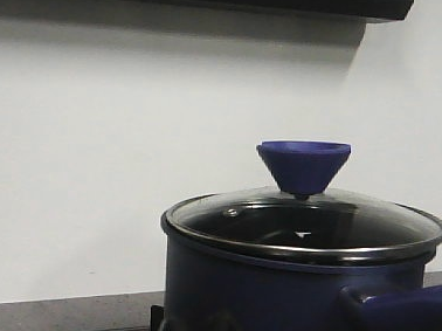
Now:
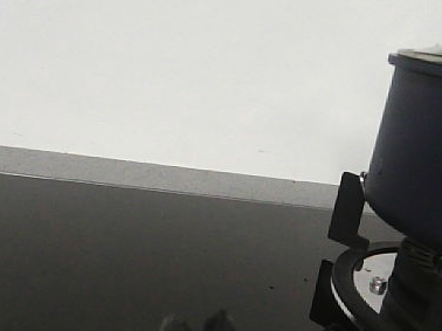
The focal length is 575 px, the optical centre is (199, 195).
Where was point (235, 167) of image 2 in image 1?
[69, 292]
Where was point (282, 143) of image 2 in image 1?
[110, 262]
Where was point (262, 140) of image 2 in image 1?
[91, 263]
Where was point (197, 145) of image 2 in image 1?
[27, 279]
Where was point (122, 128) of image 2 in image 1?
out of view
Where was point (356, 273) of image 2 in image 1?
out of view
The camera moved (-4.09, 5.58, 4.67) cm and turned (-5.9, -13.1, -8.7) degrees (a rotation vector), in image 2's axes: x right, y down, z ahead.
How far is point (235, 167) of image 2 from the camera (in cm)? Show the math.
In image 1: (69, 292)
Lens distortion: small
Without the rotation = (69, 292) rotated by (5.9, 13.1, 8.7) degrees = (195, 220)
Disparity in y = 220 - 167 = 53 px
Pixels from centre = 220 - 195 = 25 px
Depth = (focal length · move down - pixels from centre · move ahead) / disparity = (575 · 5.58 - 25 · 4.67) / 53 = (3208.5 - 116.75) / 53 = 3091.75 / 53 = 58.3 cm
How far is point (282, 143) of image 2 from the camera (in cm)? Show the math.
In image 1: (110, 262)
Lens distortion: small
Without the rotation = (110, 262) rotated by (5.9, 13.1, 8.7) degrees = (238, 198)
Disparity in y = 198 - 143 = 55 px
Pixels from centre = 198 - 195 = 3 px
Depth = (focal length · move down - pixels from centre · move ahead) / disparity = (575 · 5.58 - 3 · 4.67) / 55 = (3208.5 - 14.01) / 55 = 3194.49 / 55 = 58.1 cm
